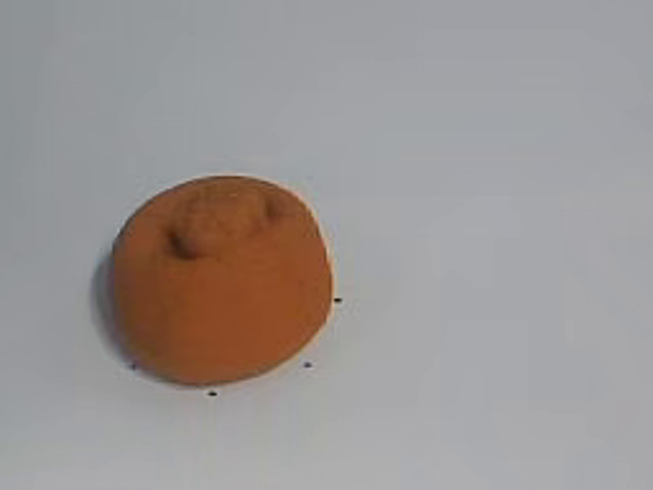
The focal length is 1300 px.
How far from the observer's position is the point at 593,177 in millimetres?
574

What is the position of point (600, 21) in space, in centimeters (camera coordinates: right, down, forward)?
(13.6, -11.0, 67.3)

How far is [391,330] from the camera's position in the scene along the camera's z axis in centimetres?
49.6

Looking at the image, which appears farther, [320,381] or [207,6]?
[207,6]

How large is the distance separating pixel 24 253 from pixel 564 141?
0.244 metres

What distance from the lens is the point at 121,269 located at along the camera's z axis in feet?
1.575

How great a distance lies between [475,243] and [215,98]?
0.147 meters

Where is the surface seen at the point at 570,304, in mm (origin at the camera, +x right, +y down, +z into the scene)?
(94, 24, 513)

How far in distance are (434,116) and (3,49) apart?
0.208 m

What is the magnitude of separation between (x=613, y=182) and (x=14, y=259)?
255mm

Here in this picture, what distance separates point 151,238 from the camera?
1.559 ft

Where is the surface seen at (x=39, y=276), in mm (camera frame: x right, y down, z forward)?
(-112, 12, 506)

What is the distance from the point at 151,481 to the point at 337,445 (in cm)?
6.6

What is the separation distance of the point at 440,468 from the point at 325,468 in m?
0.039

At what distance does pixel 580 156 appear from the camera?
0.585m

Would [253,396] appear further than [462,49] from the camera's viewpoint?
No

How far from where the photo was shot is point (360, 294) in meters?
0.510

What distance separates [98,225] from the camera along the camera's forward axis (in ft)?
1.746

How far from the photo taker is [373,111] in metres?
0.604

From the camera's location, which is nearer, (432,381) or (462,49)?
(432,381)

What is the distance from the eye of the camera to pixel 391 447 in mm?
451
